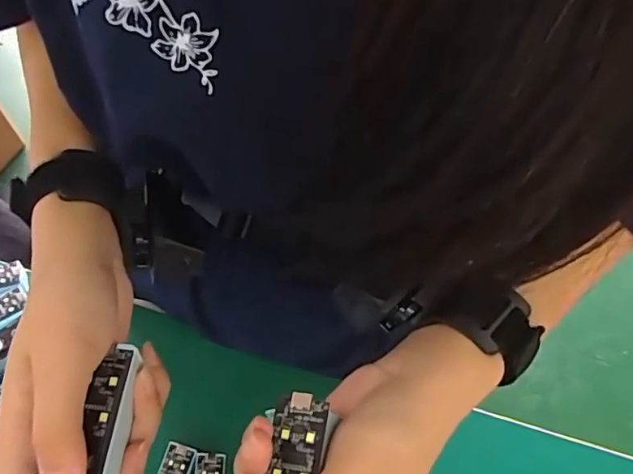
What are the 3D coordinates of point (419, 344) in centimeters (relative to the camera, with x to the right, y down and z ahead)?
(4.8, 5.3, 26.9)

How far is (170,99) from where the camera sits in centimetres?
22.5

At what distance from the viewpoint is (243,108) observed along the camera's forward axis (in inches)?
8.91

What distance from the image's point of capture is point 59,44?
239 millimetres

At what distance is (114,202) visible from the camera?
0.928 feet

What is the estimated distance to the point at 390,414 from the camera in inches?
9.06

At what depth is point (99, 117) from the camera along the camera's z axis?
0.260m

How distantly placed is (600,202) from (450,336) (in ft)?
0.337

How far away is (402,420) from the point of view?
22.8cm

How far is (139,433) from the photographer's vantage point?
0.784 feet

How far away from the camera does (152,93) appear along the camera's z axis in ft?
0.737

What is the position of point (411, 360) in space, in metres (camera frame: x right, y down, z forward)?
(0.042, 0.058, 0.259)

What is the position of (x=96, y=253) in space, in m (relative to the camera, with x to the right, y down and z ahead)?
(-0.102, 0.008, 0.244)
